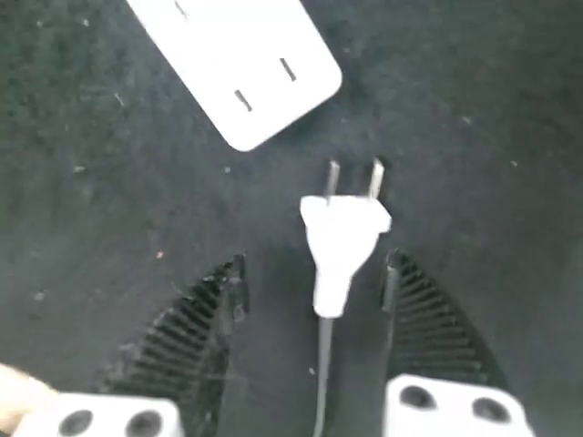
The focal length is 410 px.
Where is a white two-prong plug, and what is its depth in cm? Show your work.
Position in the image: (344, 225)
Edges: (307, 243), (383, 232)
Size in the image = √((383 - 307)² + (243 - 232)²) = 77 px
Real size ≈ 2.4 cm
Distance from the camera = focal length · real size / size in the image = 410 · 2.4 / 77 = 12.8 cm
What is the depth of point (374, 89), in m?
0.112
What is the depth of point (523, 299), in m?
0.145
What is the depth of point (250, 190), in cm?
12.3
